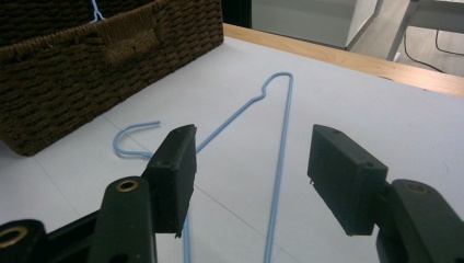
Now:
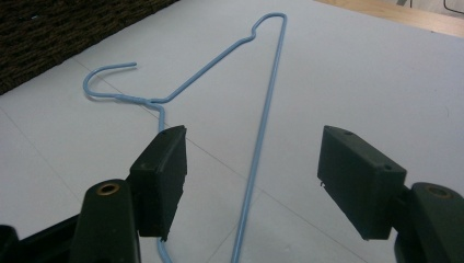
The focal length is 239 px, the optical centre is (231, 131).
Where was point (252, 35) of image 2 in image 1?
[262, 94]
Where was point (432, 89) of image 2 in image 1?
[430, 146]
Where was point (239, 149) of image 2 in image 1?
[257, 206]
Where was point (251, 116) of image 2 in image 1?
[266, 173]
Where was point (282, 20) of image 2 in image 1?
[289, 79]
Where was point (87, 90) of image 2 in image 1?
[116, 147]
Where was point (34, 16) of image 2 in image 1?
[75, 84]
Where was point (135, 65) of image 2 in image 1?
[158, 123]
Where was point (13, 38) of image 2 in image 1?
[56, 103]
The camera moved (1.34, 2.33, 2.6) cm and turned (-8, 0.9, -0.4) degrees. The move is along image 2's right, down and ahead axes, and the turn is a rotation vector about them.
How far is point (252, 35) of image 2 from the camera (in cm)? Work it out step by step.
In image 1: (262, 94)
Lens distortion: small
Without the rotation = (262, 94) rotated by (8, -0.9, 0.4) degrees = (260, 59)
Disparity in y = 59 - 35 = 24 px
Pixels from centre = 59 - 131 = -72 px
Depth = (focal length * move down - pixels from centre * move ahead) / disparity = (239 * 2.33 - (-72) * 2.6) / 24 = (556.87 - (-187.2)) / 24 = 744.07 / 24 = 31.0 cm
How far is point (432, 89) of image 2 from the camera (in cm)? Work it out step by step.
In image 1: (430, 146)
Lens distortion: small
Without the rotation = (430, 146) rotated by (8, -0.9, 0.4) degrees = (424, 114)
Disparity in y = 114 - 89 = 25 px
Pixels from centre = 114 - 131 = -17 px
Depth = (focal length * move down - pixels from centre * move ahead) / disparity = (239 * 2.33 - (-17) * 2.6) / 25 = (556.87 - (-44.2)) / 25 = 601.07 / 25 = 24.0 cm
